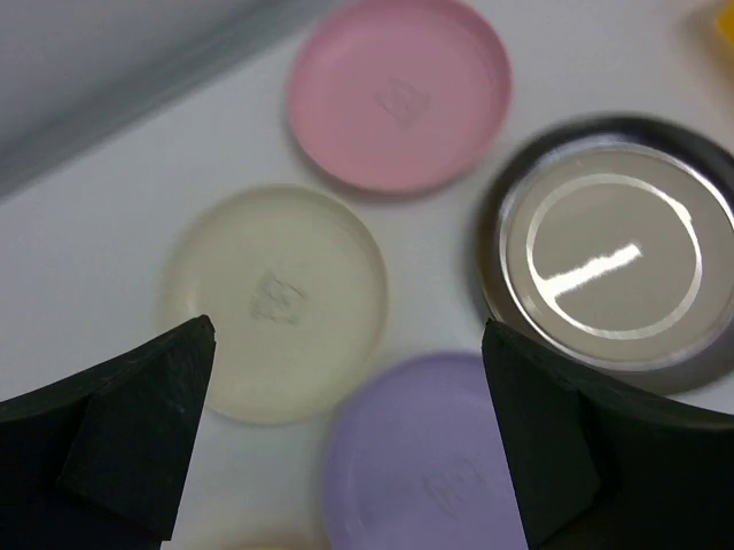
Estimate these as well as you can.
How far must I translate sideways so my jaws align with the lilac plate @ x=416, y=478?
1.6 inches right
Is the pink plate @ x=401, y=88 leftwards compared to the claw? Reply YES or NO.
NO
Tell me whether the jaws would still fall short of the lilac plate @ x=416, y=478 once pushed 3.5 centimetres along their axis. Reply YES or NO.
NO
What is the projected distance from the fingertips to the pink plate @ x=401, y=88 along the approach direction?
12.5 inches
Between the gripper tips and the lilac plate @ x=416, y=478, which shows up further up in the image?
the gripper tips
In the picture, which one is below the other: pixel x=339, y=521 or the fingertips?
pixel x=339, y=521
